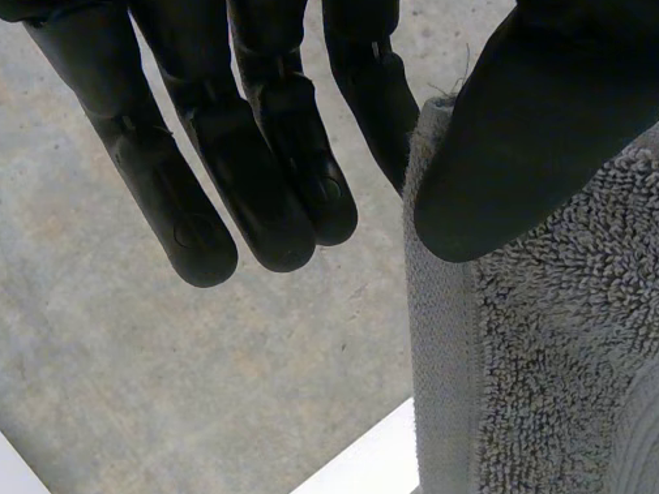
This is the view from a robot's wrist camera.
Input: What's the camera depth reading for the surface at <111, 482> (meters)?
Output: 0.57 m
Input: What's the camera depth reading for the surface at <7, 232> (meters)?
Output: 0.58 m
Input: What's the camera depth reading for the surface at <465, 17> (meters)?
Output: 0.66 m
